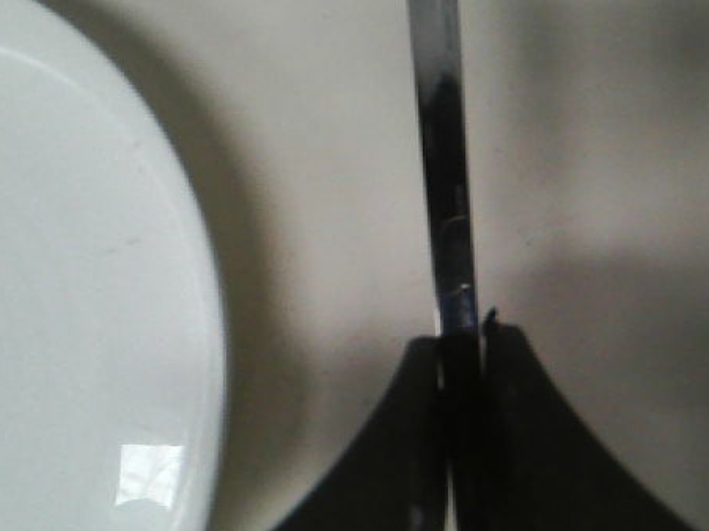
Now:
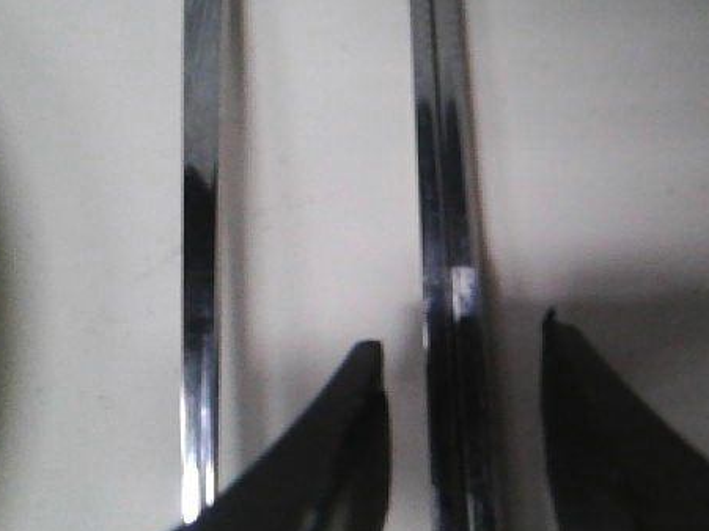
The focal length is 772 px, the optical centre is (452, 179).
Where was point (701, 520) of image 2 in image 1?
on the gripper
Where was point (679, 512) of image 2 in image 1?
on the gripper
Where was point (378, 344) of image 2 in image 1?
on the gripper
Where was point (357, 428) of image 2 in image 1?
on the gripper
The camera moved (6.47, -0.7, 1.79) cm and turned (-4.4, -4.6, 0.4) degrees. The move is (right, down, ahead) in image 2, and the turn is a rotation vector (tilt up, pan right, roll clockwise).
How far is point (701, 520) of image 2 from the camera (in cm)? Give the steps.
In image 1: it moves with the camera, so can't triangulate
Estimated depth ≈ 6.7 cm
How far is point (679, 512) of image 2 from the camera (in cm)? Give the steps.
In image 1: it moves with the camera, so can't triangulate
Estimated depth ≈ 6.9 cm
